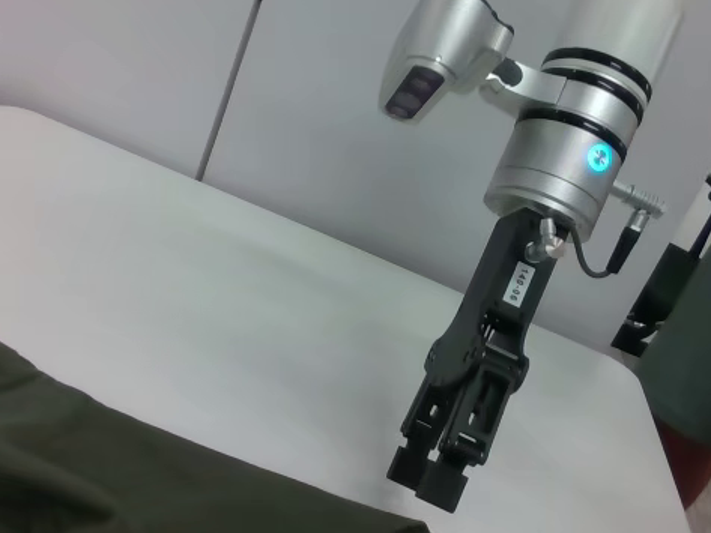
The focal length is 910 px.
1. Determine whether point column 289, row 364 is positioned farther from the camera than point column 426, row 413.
yes
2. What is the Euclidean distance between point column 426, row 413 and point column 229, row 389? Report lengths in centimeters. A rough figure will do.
Around 13cm.
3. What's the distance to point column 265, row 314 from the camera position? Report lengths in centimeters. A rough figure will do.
Roughly 61cm from the viewpoint.
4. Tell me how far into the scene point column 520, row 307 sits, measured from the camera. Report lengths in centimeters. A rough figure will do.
I'd say 43cm.
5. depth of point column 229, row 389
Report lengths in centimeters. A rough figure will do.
Around 51cm.
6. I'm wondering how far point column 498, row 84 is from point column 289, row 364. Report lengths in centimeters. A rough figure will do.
Straight line: 22cm.
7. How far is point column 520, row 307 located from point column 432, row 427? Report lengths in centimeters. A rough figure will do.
Roughly 7cm.
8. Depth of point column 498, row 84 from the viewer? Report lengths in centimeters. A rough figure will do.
About 46cm from the camera.
